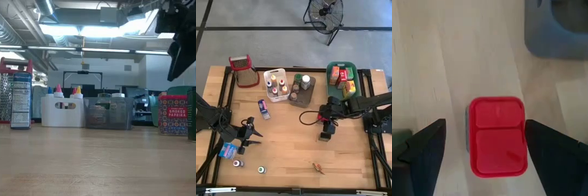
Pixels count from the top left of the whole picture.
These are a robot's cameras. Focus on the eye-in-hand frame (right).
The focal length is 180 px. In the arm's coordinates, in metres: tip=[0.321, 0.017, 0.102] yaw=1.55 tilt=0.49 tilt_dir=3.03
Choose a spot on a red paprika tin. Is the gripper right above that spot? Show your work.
Red paprika tin: pixel (497, 137)
Where the gripper would land: (481, 125)
Gap right in the image ~ 0.012 m
Gap up in the image ~ -0.009 m
Image right, in the arm's axes = (cos(yaw), sin(yaw)) = (cos(1.55), sin(1.55)) = (0.021, 1.000)
Image up, in the arm's axes = (-sin(yaw), cos(yaw)) = (-1.000, 0.021)
Move = gap right * image right + gap up * image up = 0.012 * (0.021, 1.000) + (-0.009) * (-1.000, 0.021) = (0.009, 0.012) m
Goal = tip + move = (0.321, 0.017) + (0.009, 0.012) = (0.330, 0.029) m
Distance to move = sqrt(0.009**2 + 0.012**2) = 0.015 m
Lined up (within 0.02 m)? 0.015 < 0.02, so yes
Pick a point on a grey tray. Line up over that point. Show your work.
Grey tray: pixel (580, 38)
Where the gripper would land: (481, 125)
Gap right in the image ~ 0.092 m
Gap up in the image ~ 0.079 m
Image right, in the arm's axes = (cos(yaw), sin(yaw)) = (cos(1.55), sin(1.55)) = (0.021, 1.000)
Image up, in the arm's axes = (-sin(yaw), cos(yaw)) = (-1.000, 0.021)
Move = gap right * image right + gap up * image up = 0.092 * (0.021, 1.000) + 0.079 * (-1.000, 0.021) = (-0.077, 0.094) m
Goal = tip + move = (0.321, 0.017) + (-0.077, 0.094) = (0.244, 0.111) m
Distance to move = sqrt((-0.077)**2 + 0.094**2) = 0.122 m
Lined up to begin with (within 0.02 m)? 0.122 >= 0.02, so no
